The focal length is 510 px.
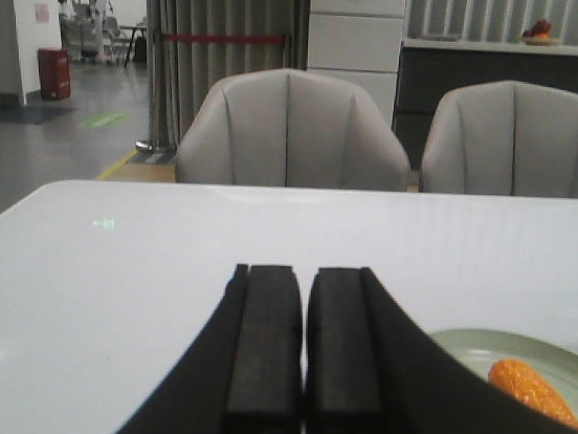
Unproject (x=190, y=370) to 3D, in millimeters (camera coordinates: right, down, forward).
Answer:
(-15, 23, 80)

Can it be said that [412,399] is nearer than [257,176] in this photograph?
Yes

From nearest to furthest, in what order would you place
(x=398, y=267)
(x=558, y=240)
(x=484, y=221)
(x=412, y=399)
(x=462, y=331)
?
(x=412, y=399), (x=462, y=331), (x=398, y=267), (x=558, y=240), (x=484, y=221)

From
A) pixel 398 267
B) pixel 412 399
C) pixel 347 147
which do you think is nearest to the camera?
pixel 412 399

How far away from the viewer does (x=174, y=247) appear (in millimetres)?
645

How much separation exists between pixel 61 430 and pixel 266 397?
0.351 meters

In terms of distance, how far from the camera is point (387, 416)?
0.251 feet

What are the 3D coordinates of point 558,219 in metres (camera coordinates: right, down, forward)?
(0.419, 0.004, 0.791)

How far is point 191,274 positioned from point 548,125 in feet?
3.052

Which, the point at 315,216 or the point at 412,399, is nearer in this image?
the point at 412,399

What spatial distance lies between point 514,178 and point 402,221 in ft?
1.817

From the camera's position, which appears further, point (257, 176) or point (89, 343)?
point (257, 176)

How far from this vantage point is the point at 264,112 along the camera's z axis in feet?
3.684

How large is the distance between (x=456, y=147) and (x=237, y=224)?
61.3cm

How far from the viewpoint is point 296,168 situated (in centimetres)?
115.2

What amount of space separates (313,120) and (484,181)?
0.415 m

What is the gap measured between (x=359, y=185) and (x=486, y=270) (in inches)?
20.02

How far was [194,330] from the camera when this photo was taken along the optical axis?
1.584 ft

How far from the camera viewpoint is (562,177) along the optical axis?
1135 millimetres

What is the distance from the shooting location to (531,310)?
21.04 inches

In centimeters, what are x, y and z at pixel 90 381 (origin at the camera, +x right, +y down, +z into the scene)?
(-15.4, 12.6, 41.7)

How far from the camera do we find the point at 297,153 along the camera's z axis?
114.7cm

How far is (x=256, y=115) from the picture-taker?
3.661 ft
